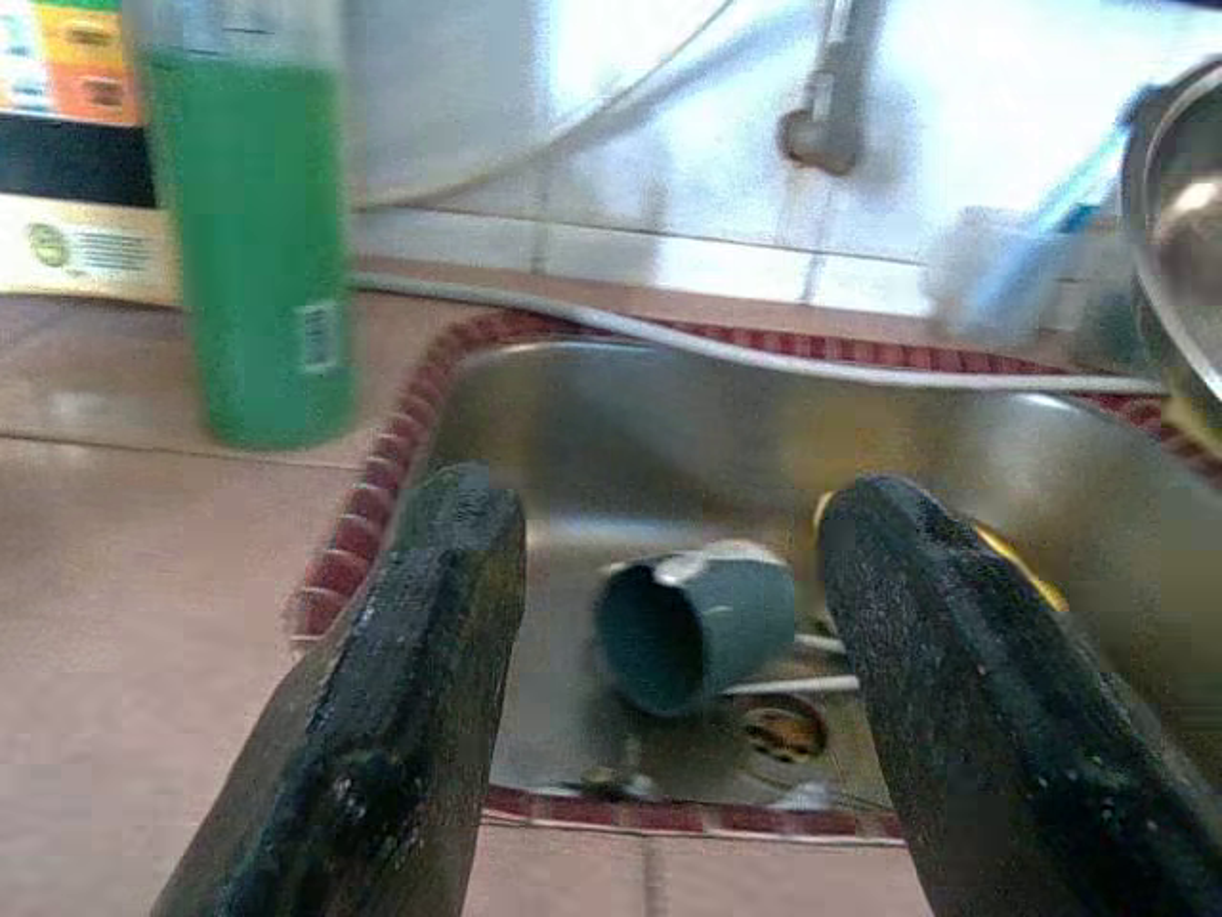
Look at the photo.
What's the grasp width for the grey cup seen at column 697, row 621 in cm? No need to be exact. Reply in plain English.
I'd estimate 8 centimetres.
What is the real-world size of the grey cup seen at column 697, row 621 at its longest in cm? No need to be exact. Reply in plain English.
I'd guess 11 centimetres.
